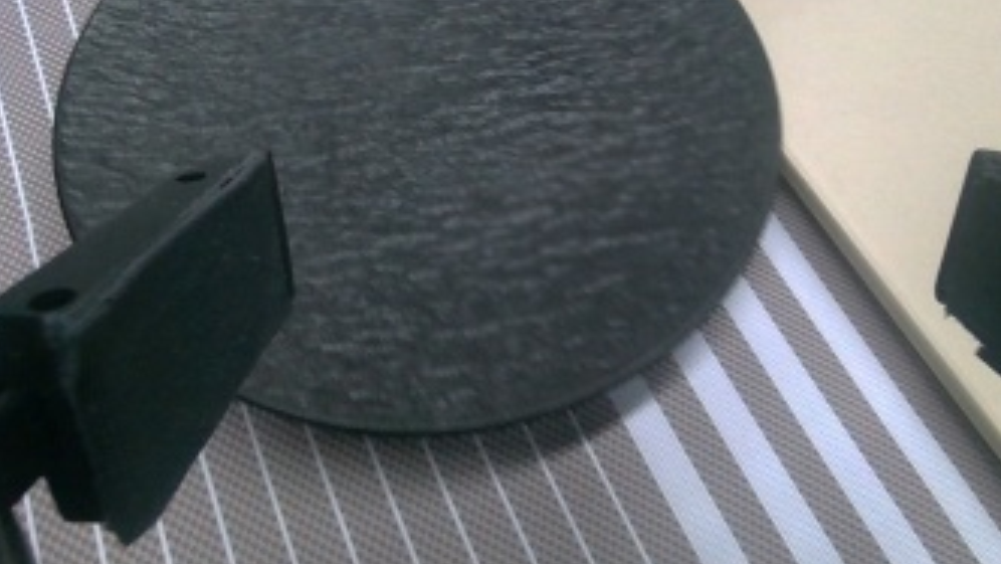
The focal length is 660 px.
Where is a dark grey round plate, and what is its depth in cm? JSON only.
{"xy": [459, 34], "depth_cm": 22.1}
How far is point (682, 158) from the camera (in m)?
0.202
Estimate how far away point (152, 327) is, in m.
0.062
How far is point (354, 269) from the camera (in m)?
0.180
